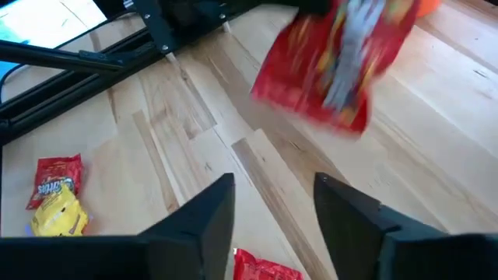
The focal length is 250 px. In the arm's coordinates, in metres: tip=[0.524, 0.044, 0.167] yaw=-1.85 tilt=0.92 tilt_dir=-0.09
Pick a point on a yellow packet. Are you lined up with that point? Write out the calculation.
Yellow packet: pixel (59, 220)
Going straight down, the gripper lands at: (304, 244)
Gap right in the picture ~ -0.287 m
Gap up in the picture ~ 0.030 m
Picture right, in the arm's axes = (cos(yaw), sin(yaw)) = (cos(-1.85), sin(-1.85)) = (-0.276, -0.961)
Picture up, in the arm's axes = (-sin(yaw), cos(yaw)) = (0.961, -0.276)
Move = gap right * picture right + gap up * picture up = -0.287 * (-0.276, -0.961) + 0.030 * (0.961, -0.276) = (0.108, 0.268) m
Target = tip + move = (0.524, 0.044) + (0.108, 0.268) = (0.632, 0.312) m
Length of the move = sqrt(0.108**2 + 0.268**2) = 0.289 m
Lined up (within 0.02 m)? 0.289 >= 0.02, so no
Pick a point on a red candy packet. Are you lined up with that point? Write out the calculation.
Red candy packet: pixel (59, 170)
Going straight down, the gripper lands at: (304, 244)
Gap right in the picture ~ -0.315 m
Gap up in the picture ~ 0.095 m
Picture right, in the arm's axes = (cos(yaw), sin(yaw)) = (cos(-1.85), sin(-1.85)) = (-0.276, -0.961)
Picture up, in the arm's axes = (-sin(yaw), cos(yaw)) = (0.961, -0.276)
Move = gap right * picture right + gap up * picture up = -0.315 * (-0.276, -0.961) + 0.095 * (0.961, -0.276) = (0.178, 0.276) m
Target = tip + move = (0.524, 0.044) + (0.178, 0.276) = (0.702, 0.320) m
Length of the move = sqrt(0.178**2 + 0.276**2) = 0.328 m
Lined up (within 0.02 m)? 0.328 >= 0.02, so no
